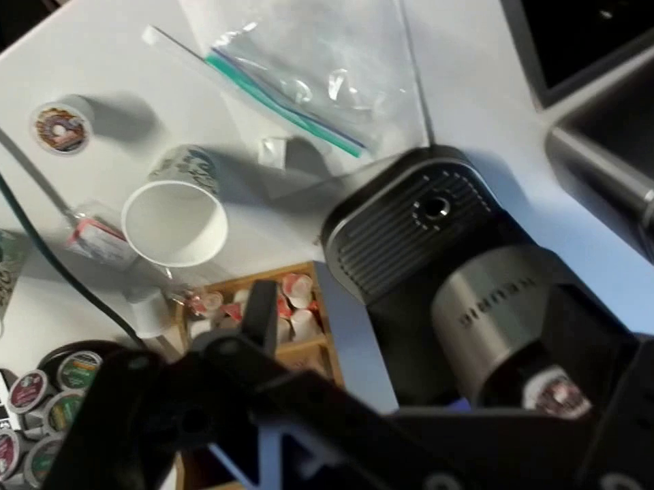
The camera's distance to point 425,100 comes out to 52.3 cm.
The camera's distance to point 502,435 comes out to 9.1 cm.
Between point 1,194 and point 161,284, the one closer to the camera is point 1,194.
The z-distance from the camera to point 250,272 is 61.0 cm.
Weighing point 208,416 against point 441,233 for camera distance, the nearer is point 208,416.
The distance separating point 1,194 and point 161,284 is roughly 18.8 cm.
